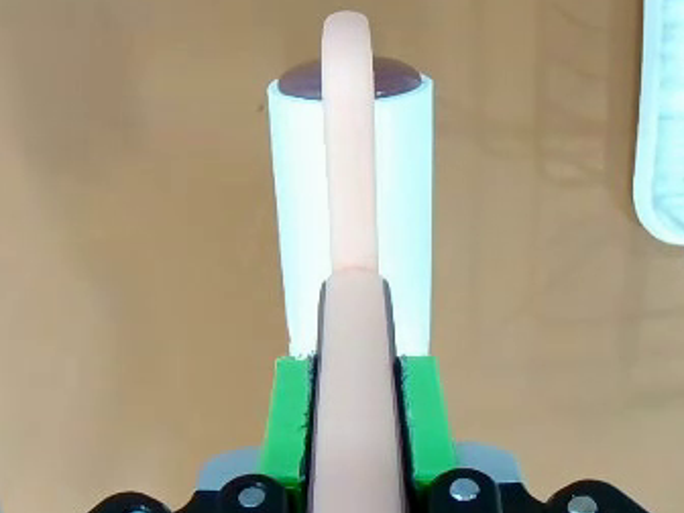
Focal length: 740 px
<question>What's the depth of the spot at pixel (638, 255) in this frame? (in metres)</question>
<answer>0.387 metres.</answer>
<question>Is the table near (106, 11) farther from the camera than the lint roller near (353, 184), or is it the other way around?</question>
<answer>The table.</answer>
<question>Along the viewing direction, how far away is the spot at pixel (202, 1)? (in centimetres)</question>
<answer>33.0 centimetres.</answer>
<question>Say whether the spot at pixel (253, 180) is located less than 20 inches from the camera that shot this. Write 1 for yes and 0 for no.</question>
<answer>1</answer>
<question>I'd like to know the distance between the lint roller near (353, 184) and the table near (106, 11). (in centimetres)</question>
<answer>22.4 centimetres.</answer>
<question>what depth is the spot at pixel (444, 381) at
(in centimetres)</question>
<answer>40.5 centimetres.</answer>
